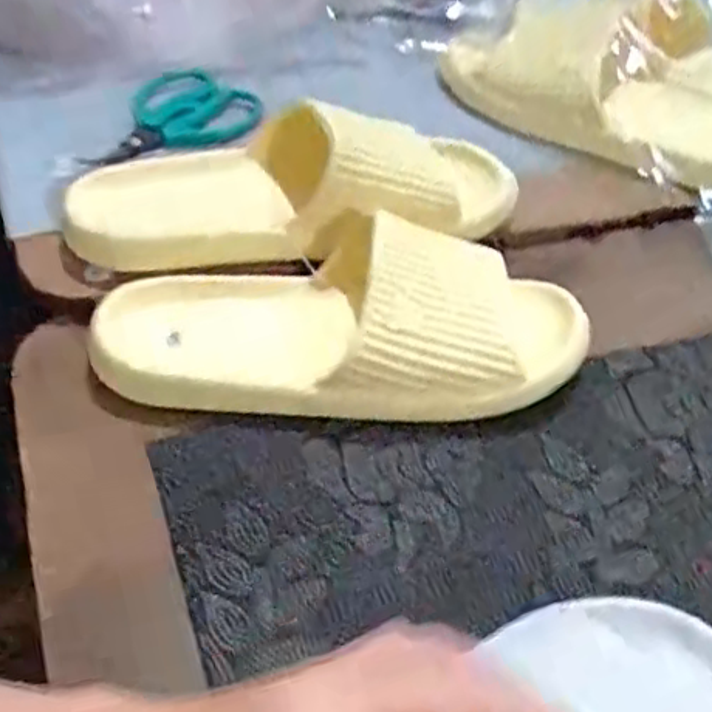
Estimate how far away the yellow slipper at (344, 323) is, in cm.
48.5
